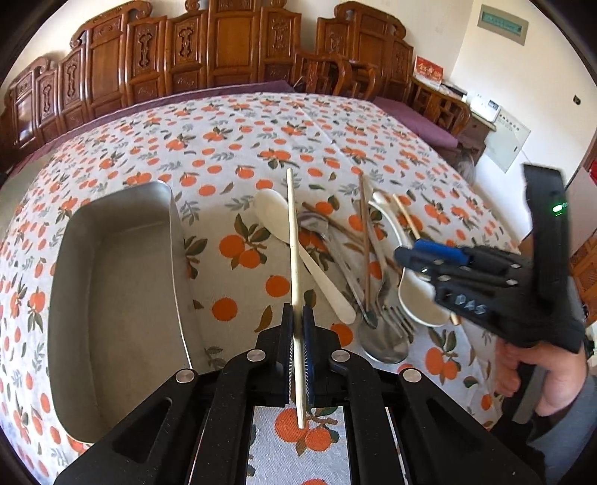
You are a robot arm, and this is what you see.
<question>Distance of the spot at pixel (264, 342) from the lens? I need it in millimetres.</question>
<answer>91 mm</answer>
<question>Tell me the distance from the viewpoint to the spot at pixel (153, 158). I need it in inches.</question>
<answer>11.2 in</answer>
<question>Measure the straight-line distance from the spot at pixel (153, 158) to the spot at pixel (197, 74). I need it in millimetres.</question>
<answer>957 mm</answer>
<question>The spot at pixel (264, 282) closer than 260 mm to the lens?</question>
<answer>Yes</answer>
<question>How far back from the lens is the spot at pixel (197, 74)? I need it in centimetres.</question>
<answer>80.4 cm</answer>
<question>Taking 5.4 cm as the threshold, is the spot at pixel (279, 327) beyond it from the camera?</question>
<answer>Yes</answer>
